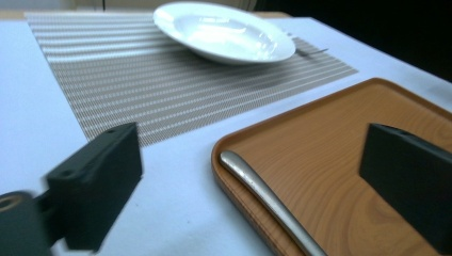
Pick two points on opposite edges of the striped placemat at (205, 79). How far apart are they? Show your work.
True size ≈ 38.2 cm
Edge pixels: (57, 79), (336, 79)
Apparent size = 336 - 57 = 279 px
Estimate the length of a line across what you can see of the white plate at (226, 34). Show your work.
True size ≈ 20.4 cm
Edge pixels: (153, 14), (293, 54)
Apparent size = √((293 - 153)² + (54 - 14)²) = 146 px
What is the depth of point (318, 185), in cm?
19.5
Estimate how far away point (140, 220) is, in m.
0.15
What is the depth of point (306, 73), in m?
0.37
